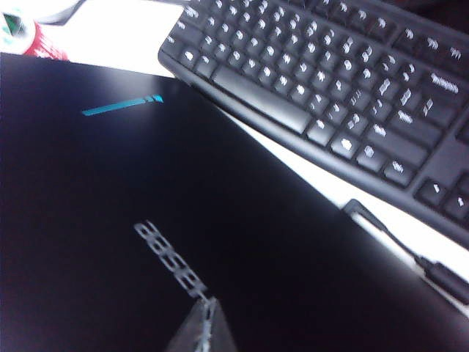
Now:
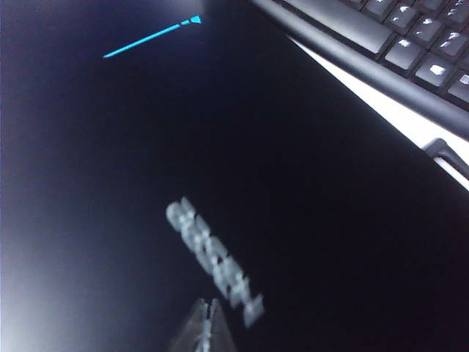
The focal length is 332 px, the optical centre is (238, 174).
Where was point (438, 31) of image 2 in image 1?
[346, 116]
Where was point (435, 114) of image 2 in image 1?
[349, 178]
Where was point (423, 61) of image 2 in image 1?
[335, 137]
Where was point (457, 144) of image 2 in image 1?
[367, 200]
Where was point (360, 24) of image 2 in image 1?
[287, 110]
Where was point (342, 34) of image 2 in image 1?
[274, 117]
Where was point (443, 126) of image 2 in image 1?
[357, 187]
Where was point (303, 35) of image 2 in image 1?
[245, 117]
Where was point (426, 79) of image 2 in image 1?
[339, 151]
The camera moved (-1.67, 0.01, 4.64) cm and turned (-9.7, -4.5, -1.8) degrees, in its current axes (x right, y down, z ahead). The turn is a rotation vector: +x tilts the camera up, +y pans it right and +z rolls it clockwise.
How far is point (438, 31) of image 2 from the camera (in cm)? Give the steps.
Same point in image 1: (346, 116)
Lens distortion: small
Without the rotation = (346, 116) rotated by (9.7, 4.5, 1.8) degrees = (384, 57)
Parallax in x = 384 - 438 = -54 px
Pixels from centre = 384 - 238 = 146 px
Depth = (focal length * move right - pixels from centre * move ahead) / parallax = (332 * (-1.67) - 146 * 4.64) / (-54) = (-554.44 - 677.44) / (-54) = -1231.88 / (-54) = 22.8 cm
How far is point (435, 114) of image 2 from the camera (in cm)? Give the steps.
Same point in image 1: (349, 178)
Lens distortion: small
Without the rotation = (349, 178) rotated by (9.7, 4.5, 1.8) degrees = (381, 125)
Parallax in x = 381 - 435 = -54 px
Pixels from centre = 381 - 238 = 143 px
Depth = (focal length * move right - pixels from centre * move ahead) / parallax = (332 * (-1.67) - 143 * 4.64) / (-54) = (-554.44 - 663.52) / (-54) = -1217.96 / (-54) = 22.6 cm
